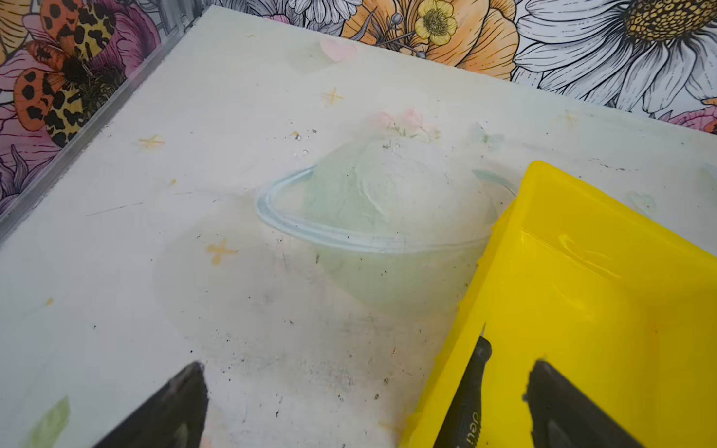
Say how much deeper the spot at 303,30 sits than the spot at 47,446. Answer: It's 25.2 centimetres deeper.
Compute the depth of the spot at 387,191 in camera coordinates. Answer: The camera is 33.5 centimetres from the spot at 387,191.
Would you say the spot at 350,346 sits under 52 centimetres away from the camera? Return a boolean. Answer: True
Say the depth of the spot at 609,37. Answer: I'd estimate 40.8 centimetres.
